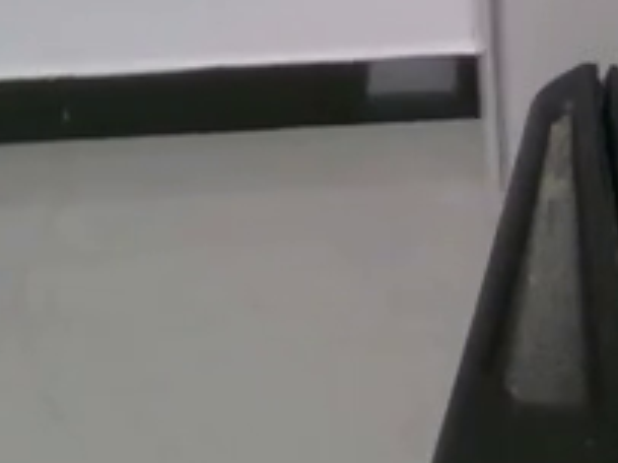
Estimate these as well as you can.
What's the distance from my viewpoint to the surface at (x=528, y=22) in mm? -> 508 mm.
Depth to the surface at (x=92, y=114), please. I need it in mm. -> 856 mm.
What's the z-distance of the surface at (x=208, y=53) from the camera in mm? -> 818 mm.
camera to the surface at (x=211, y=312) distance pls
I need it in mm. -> 748 mm.
